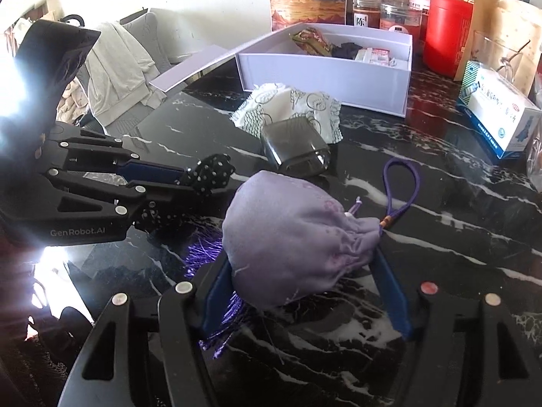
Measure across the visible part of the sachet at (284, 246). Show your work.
Physical size ≈ 5.6 cm
Edges: (225, 214), (342, 277)
Size in the image = √((342 − 225)² + (277 − 214)²) = 133 px
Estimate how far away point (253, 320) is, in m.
0.12
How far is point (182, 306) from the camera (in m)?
0.06
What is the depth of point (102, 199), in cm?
9.6
